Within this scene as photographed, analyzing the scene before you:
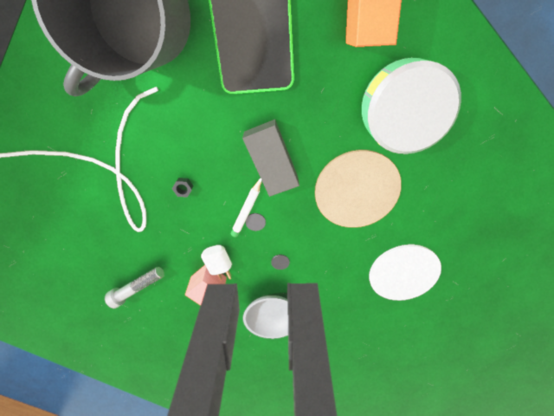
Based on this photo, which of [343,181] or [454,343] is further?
[454,343]

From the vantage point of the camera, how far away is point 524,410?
61.3cm

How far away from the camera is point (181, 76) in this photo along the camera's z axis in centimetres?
31.9

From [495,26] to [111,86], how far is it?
1.08 meters

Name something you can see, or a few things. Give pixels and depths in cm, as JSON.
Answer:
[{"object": "can", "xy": [411, 105], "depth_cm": 29.9}, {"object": "pencil", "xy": [246, 209], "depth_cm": 38.4}, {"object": "block", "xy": [271, 158], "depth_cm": 33.6}, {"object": "phone", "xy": [253, 44], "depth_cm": 29.8}, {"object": "nut", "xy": [181, 191], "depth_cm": 37.6}, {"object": "mug", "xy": [112, 36], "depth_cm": 29.8}]

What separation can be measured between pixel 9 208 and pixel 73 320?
0.634 feet

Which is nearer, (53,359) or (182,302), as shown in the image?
(182,302)

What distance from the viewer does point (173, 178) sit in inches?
14.70

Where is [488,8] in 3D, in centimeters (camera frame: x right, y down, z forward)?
(59.1, -55.8, 91.3)

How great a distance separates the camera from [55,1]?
0.24 metres

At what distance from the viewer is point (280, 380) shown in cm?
56.5

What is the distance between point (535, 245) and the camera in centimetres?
42.2

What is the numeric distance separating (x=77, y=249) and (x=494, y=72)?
516mm

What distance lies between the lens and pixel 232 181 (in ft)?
1.23

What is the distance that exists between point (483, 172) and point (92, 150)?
1.433ft

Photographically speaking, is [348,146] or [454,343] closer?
[348,146]

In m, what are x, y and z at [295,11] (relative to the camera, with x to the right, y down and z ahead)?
(0.017, -0.175, 0.292)

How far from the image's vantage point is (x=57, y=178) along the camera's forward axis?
37.2 cm
